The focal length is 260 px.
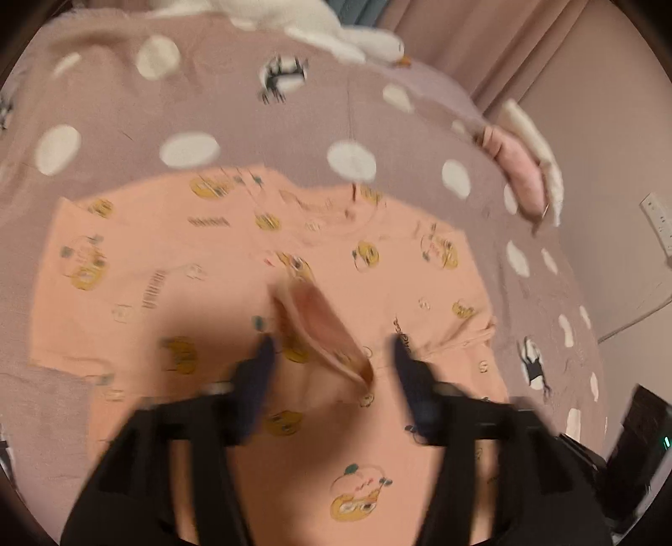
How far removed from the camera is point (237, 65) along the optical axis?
0.785ft

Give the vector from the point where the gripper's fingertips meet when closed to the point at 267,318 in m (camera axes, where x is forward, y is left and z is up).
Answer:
(0.036, 0.046, 0.006)

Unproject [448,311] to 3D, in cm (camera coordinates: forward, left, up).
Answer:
(23.4, -10.9, -3.6)

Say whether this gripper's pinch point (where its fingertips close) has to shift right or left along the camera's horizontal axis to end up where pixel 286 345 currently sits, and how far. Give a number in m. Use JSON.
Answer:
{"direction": "left", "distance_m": 0.033}

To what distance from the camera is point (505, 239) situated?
36.9cm

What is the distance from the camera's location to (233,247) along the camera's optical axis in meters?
0.188

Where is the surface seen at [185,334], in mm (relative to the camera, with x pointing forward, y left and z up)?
(140, 96, -38)

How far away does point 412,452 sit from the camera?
0.495 feet

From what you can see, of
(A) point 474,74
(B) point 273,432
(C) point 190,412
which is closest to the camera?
(C) point 190,412

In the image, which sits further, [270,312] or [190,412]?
[270,312]

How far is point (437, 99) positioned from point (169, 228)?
72.9 cm

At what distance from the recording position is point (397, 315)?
20.6 centimetres

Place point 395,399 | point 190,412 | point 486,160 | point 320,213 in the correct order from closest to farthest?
point 190,412
point 395,399
point 320,213
point 486,160

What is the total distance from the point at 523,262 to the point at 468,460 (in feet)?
1.448

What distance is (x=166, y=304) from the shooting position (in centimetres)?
14.5

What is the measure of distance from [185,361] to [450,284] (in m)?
0.248

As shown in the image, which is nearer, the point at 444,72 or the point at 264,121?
the point at 264,121

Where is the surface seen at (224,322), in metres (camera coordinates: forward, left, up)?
(0.154, 0.073, -0.031)

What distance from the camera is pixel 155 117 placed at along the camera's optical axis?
0.197 meters

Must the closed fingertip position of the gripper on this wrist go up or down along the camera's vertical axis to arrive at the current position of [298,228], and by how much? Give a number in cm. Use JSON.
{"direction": "up", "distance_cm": 7.5}

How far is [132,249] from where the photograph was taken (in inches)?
5.90

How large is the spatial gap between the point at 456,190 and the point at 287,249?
11.84 inches

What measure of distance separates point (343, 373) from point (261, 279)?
0.286 ft

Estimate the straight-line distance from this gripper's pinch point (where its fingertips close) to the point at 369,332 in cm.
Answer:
6.4

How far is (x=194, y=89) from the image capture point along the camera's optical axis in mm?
219

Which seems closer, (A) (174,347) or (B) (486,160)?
(A) (174,347)

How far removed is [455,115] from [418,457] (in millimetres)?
626
